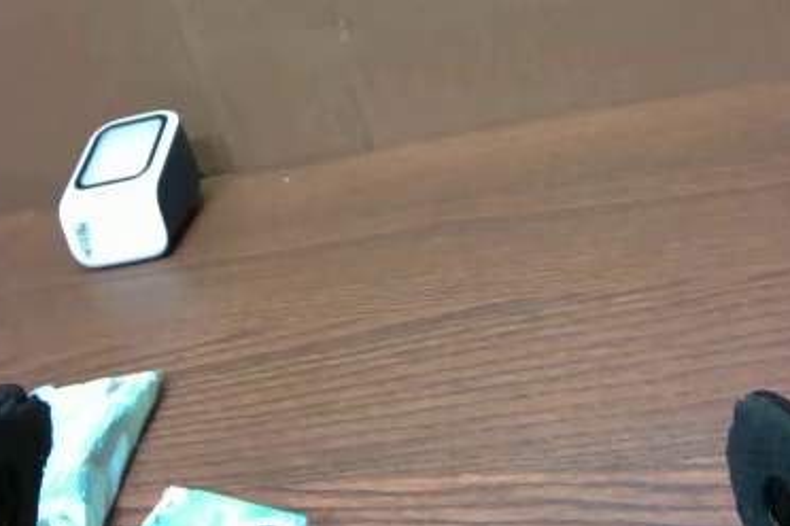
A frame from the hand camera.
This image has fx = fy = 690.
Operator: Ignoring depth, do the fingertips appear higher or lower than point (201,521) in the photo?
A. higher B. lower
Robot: A
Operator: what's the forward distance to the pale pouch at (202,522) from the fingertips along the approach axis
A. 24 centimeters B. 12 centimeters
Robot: B
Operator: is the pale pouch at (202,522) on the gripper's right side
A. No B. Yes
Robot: A
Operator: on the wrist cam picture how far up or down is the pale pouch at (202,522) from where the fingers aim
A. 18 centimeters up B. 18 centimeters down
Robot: B
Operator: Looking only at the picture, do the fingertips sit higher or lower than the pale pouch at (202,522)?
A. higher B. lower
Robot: A
